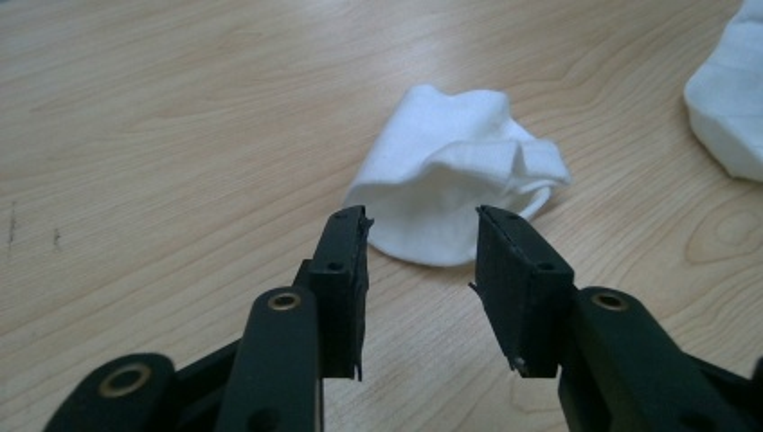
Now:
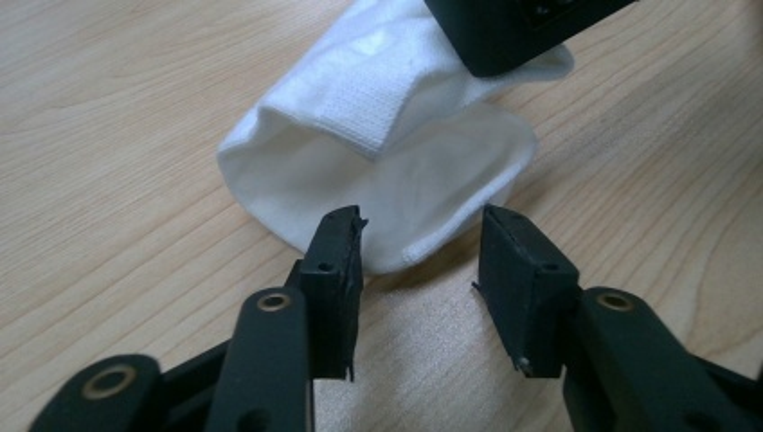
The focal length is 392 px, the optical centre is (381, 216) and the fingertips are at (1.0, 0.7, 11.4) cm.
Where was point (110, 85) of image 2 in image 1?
[203, 105]
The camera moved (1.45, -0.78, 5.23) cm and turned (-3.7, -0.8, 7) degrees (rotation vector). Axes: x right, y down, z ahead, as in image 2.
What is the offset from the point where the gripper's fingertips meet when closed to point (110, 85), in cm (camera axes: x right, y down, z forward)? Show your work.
In image 1: (203, 105)
Lens distortion: small
With the camera's turn undone = (203, 105) rotated by (3.7, 0.8, -7) degrees = (192, 101)
Shift in x = 192 − 110 = 82 px
Pixels from centre = 192 − 381 = -189 px
Depth = (focal length × move right − pixels from centre × move ahead) / shift = (392 × 1.45 − (-189) × 5.23) / 82 = (568.4 − (-988.47)) / 82 = 1556.87 / 82 = 19.0 cm
Right of the camera ≈ -13.3 cm
Down from the camera ≈ -6.4 cm
From the fingertips = (right, down, depth) − fingertips = (-13.3, -6.4, 19.0) − (1.0, 0.7, 11.4) = (-14.3, -7.1, 7.6) cm
Between the fingers? no
